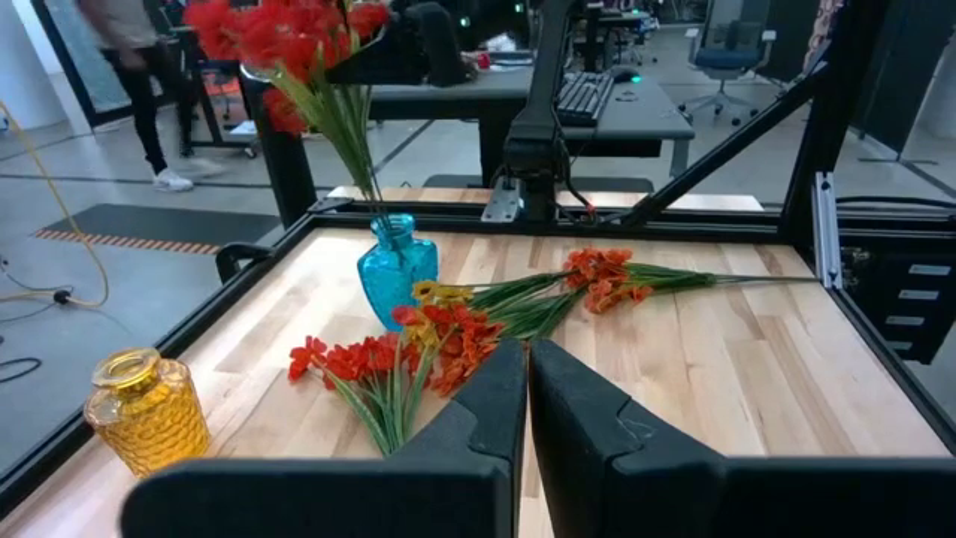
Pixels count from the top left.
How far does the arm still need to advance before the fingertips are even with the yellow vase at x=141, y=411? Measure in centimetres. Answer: Roughly 20.7 cm.
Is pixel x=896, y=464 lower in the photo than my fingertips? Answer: Yes.
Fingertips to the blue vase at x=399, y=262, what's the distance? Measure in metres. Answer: That's about 0.405 m.
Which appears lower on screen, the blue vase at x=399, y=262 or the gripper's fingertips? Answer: In the camera image, the gripper's fingertips appear lower than the blue vase at x=399, y=262.
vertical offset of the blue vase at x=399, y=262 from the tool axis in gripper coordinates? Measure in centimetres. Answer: Move 10.5 cm down.
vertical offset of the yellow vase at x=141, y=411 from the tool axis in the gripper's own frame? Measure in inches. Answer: It's 6.6 in down.
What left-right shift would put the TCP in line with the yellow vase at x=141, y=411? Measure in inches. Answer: Close to 10.6 in to the left.
